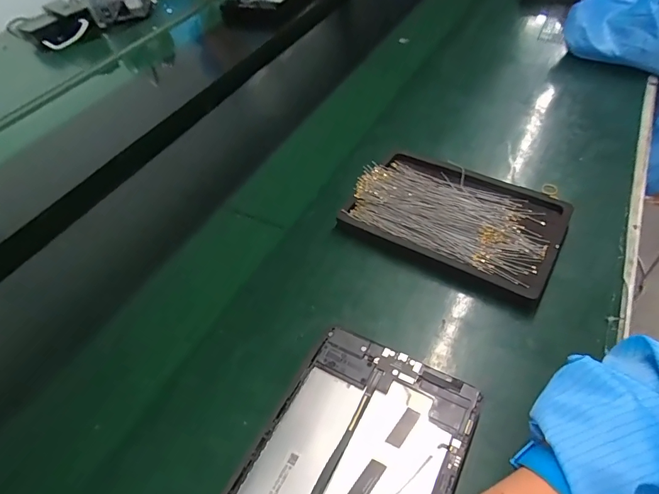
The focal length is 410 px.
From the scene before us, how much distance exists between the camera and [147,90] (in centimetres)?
120.2

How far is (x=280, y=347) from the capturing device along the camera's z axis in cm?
43.0

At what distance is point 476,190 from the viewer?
0.51m

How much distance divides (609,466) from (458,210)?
0.31 m

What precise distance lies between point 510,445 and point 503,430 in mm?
12

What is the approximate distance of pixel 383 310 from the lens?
0.44 metres

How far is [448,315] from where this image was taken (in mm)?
420

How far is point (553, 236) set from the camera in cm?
44.7

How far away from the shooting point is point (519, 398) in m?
0.35

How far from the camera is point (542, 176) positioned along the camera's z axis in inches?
20.99

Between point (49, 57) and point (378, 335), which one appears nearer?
point (378, 335)

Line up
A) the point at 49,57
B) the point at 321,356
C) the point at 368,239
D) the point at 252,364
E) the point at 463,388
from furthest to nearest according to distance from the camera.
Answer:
the point at 49,57 > the point at 368,239 > the point at 252,364 > the point at 321,356 > the point at 463,388

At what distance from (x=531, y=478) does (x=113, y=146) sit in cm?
134.5

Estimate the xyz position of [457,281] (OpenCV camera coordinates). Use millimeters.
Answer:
(140, 38, 437)

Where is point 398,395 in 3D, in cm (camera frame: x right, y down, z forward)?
(6.1, 12.9, 35.1)

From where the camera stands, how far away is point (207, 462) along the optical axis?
1.229 ft

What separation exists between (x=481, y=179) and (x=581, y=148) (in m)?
0.17

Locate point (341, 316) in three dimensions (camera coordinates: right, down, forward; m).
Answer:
(0.014, 0.075, 0.442)

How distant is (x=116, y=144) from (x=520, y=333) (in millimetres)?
1254

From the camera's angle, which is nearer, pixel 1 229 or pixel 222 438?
pixel 222 438

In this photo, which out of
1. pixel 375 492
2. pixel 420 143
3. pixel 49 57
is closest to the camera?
pixel 375 492

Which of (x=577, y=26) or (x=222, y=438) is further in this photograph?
(x=577, y=26)

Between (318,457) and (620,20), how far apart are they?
2.532ft
